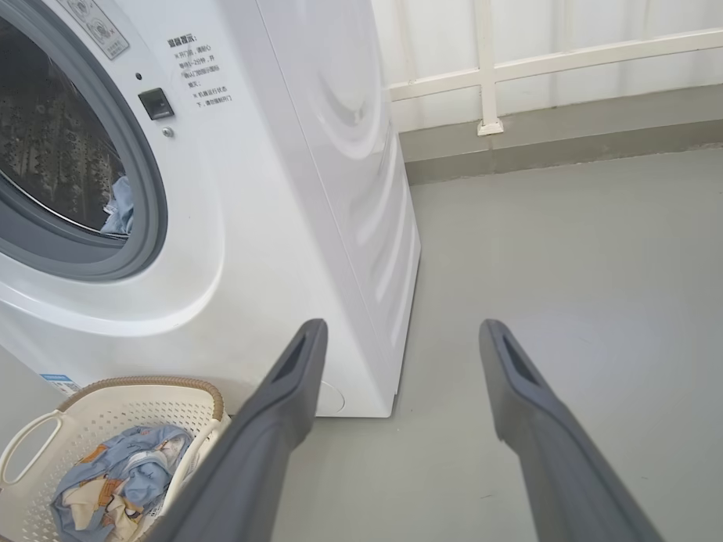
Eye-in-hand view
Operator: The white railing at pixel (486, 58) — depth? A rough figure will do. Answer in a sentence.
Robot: It's roughly 90 cm from the lens.
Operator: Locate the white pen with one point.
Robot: This image doesn't seem to have a white pen in it.
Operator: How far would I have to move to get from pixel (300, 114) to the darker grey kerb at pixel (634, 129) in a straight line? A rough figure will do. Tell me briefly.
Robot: 87 cm or so.
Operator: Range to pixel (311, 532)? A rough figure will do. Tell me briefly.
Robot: Close to 45 cm.
